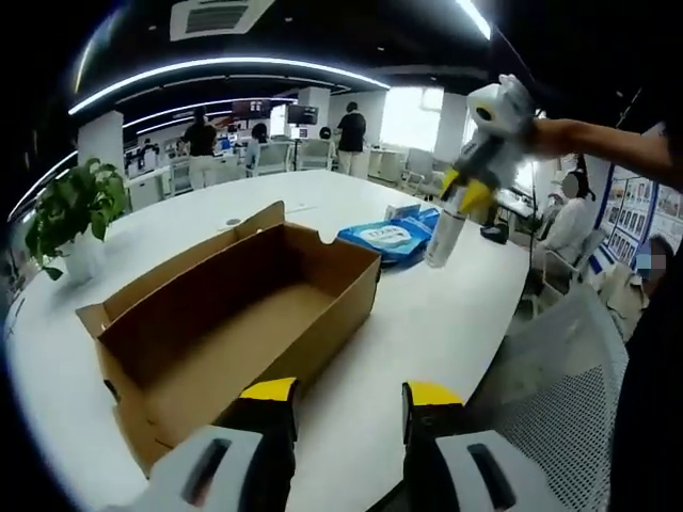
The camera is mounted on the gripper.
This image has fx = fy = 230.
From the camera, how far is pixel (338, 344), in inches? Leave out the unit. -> 9.0
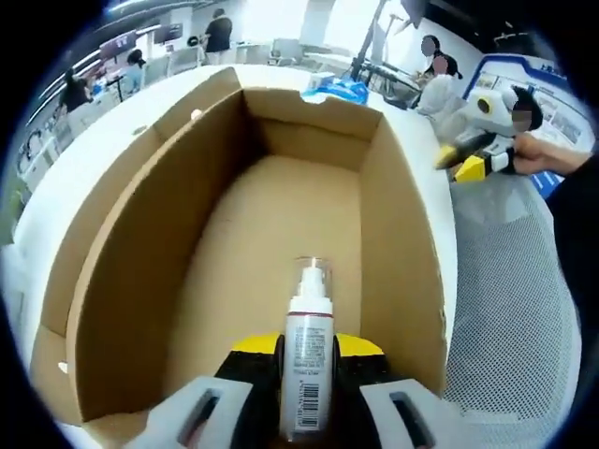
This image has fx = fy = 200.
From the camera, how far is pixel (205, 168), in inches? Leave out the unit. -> 5.7
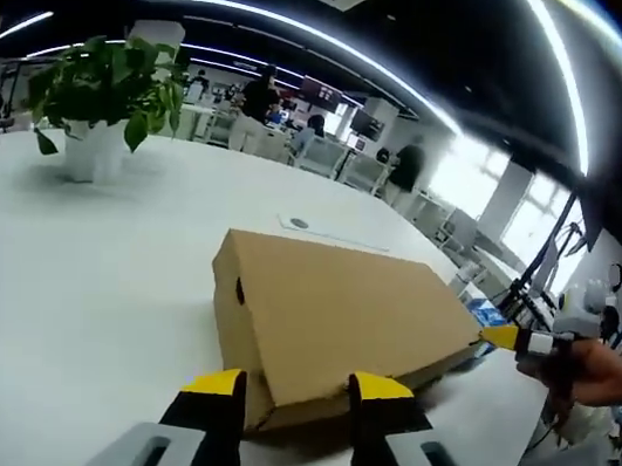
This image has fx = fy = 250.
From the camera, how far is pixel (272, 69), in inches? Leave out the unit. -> 88.0
